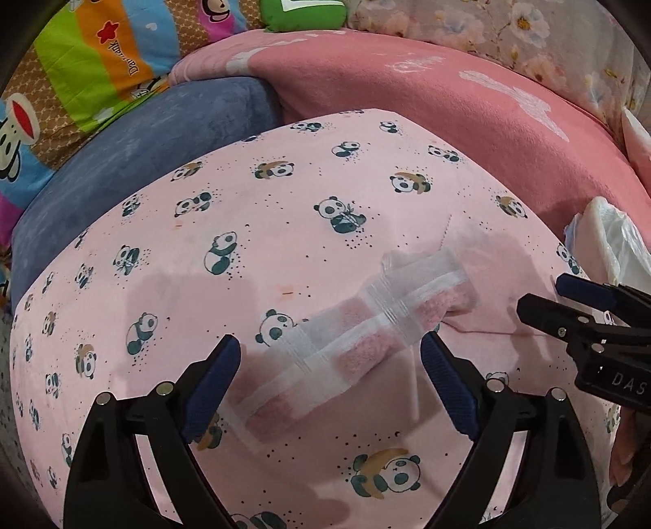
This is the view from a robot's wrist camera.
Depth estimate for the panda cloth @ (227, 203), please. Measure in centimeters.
~17.7 centimeters
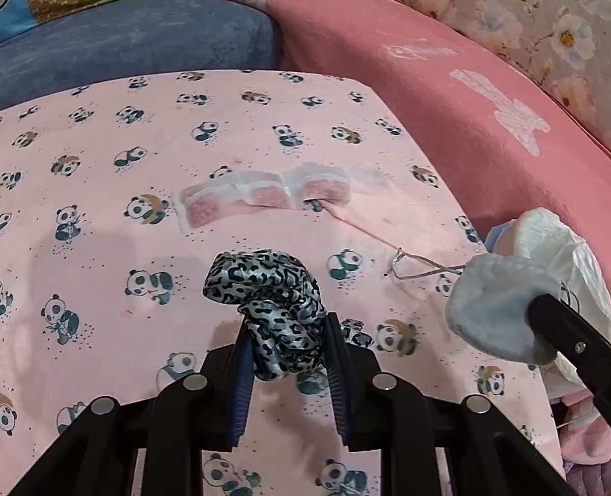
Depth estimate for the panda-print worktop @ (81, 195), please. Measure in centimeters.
~21.4 centimeters
